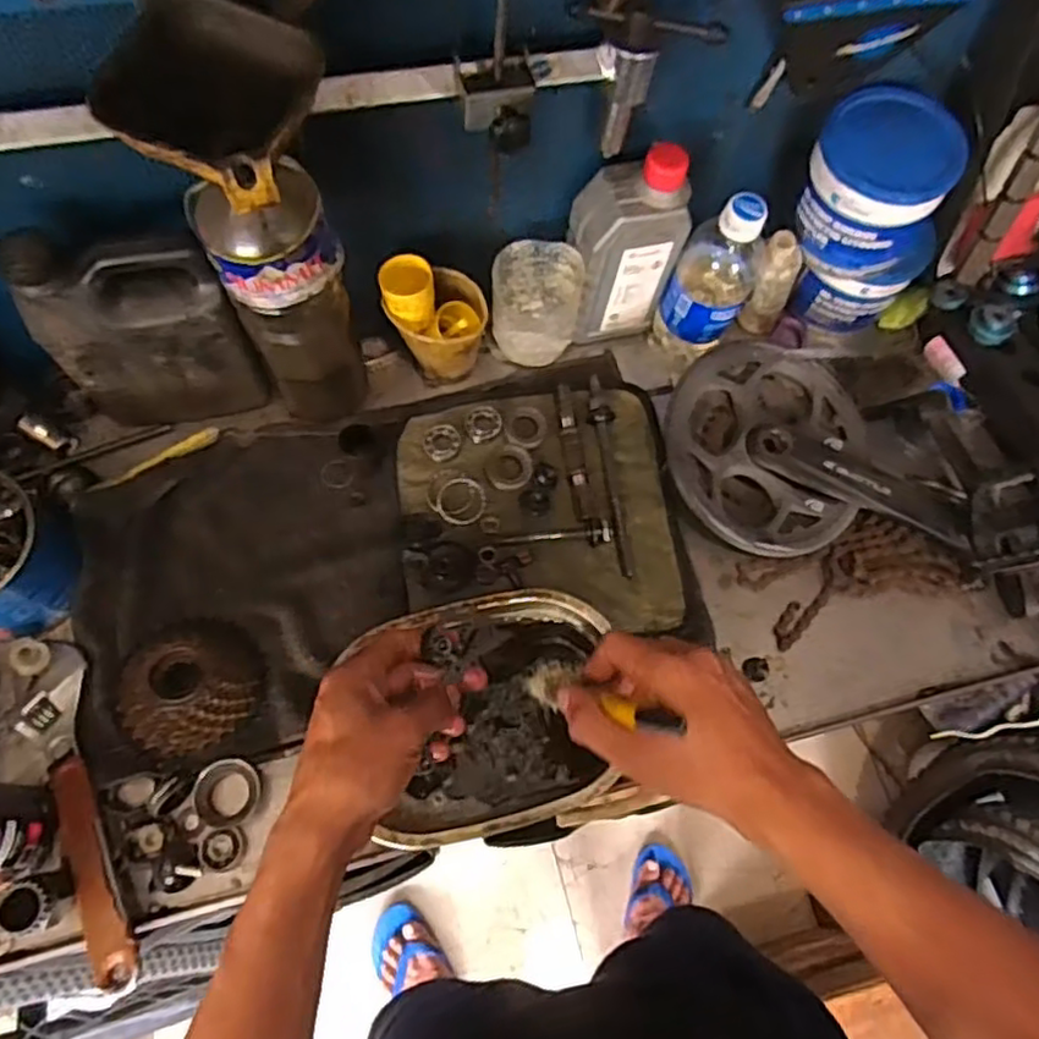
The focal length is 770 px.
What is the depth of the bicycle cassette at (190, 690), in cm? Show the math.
Edges: (115, 688), (266, 688)
True size ≈ 10.7 cm
Size in pixels = 266 - 115 = 151 px
Distance from the camera = focal length * true size / size in pixels = 770 * 10.7 / 151 = 54.6 cm
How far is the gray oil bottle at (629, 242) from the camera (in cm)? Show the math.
Edges: (626, 162), (634, 333)
True size ≈ 13.7 cm
Size in pixels = sqrt((634 - 626)^2 + (333 - 162)^2) = 171 px
Distance from the camera = focal length * true size / size in pixels = 770 * 13.7 / 171 = 61.7 cm
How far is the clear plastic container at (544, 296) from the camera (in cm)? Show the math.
Edges: (538, 240), (538, 367)
True size ≈ 10.6 cm
Size in pixels = 367 - 240 = 127 px
Distance from the camera = focal length * true size / size in pixels = 770 * 10.6 / 127 = 64.3 cm
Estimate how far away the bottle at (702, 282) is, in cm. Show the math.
Edges: (761, 195), (672, 364)
True size ≈ 15.7 cm
Size in pixels = sqrt((761 - 672)^2 + (364 - 195)^2) = 191 px
Distance from the camera = focal length * true size / size in pixels = 770 * 15.7 / 191 = 63.3 cm
